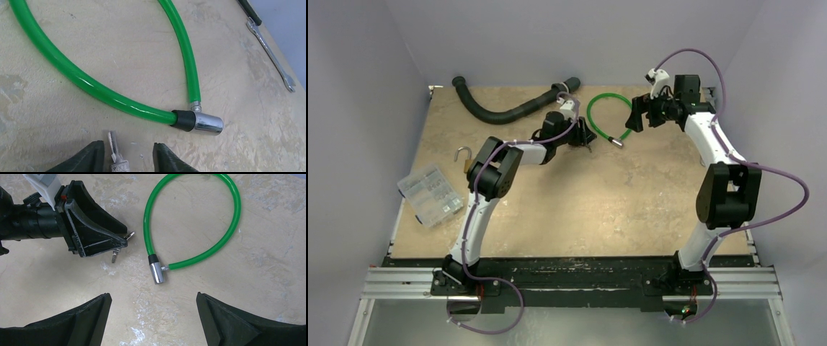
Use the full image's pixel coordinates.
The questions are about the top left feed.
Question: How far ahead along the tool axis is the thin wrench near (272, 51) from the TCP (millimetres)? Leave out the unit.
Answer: 282

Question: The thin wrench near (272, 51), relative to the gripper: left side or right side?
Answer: right

